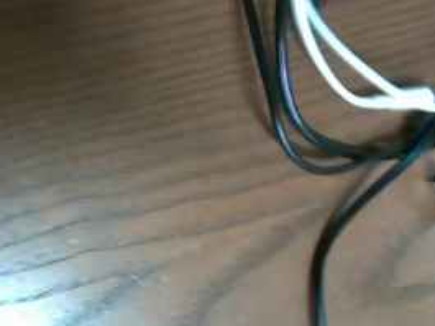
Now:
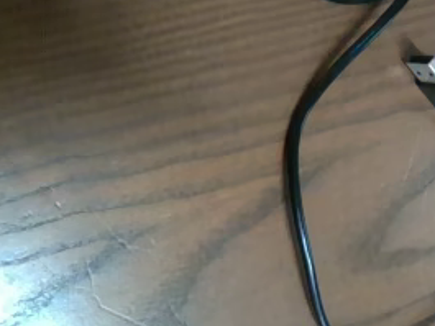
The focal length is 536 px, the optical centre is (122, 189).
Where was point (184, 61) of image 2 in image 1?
[194, 104]
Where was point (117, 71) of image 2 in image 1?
[129, 114]
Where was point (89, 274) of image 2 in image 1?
[102, 310]
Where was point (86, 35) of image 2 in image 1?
[100, 80]
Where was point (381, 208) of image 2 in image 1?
[389, 244]
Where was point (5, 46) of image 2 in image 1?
[23, 92]
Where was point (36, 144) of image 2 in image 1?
[52, 185]
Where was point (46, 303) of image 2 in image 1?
out of view
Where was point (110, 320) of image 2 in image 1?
out of view
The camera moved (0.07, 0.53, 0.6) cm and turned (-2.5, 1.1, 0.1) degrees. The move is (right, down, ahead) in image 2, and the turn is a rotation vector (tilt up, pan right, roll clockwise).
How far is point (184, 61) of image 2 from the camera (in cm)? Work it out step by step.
Match in image 1: (194, 104)
Lens distortion: small
Corrected for the turn = (194, 104) rotated by (2.5, -1.1, -0.1) degrees = (184, 80)
Parallax in y = 80 - 61 = 19 px
Pixels from centre = 80 - 189 = -109 px
Depth = (focal length · move down - pixels from centre · move ahead) / parallax = (536 · 0.53 - (-109) · 0.6) / 19 = (284.08 - (-65.4)) / 19 = 349.48 / 19 = 18.4 cm
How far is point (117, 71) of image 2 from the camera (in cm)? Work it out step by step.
Match in image 1: (129, 114)
Lens distortion: small
Corrected for the turn = (129, 114) rotated by (2.5, -1.1, -0.1) degrees = (119, 90)
Parallax in y = 90 - 71 = 19 px
Pixels from centre = 90 - 189 = -99 px
Depth = (focal length · move down - pixels from centre · move ahead) / parallax = (536 · 0.53 - (-99) · 0.6) / 19 = (284.08 - (-59.4)) / 19 = 343.48 / 19 = 18.1 cm
